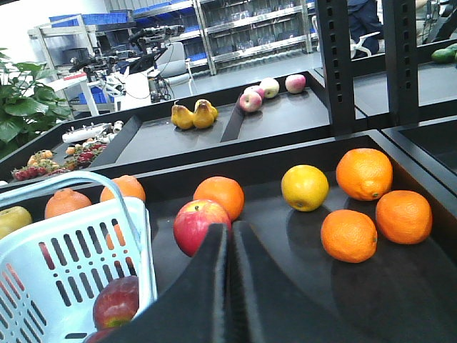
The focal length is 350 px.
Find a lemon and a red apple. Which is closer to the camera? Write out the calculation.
Lemon: at (303, 182), depth ≈ 61.7 cm
Red apple: at (295, 81), depth ≈ 144.3 cm
Depths: 61.7 < 144.3
Answer: lemon
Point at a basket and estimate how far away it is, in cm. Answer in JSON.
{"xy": [58, 261], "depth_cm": 52.2}
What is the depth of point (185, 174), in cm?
80.5
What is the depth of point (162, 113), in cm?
158.4
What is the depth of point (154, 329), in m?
0.061
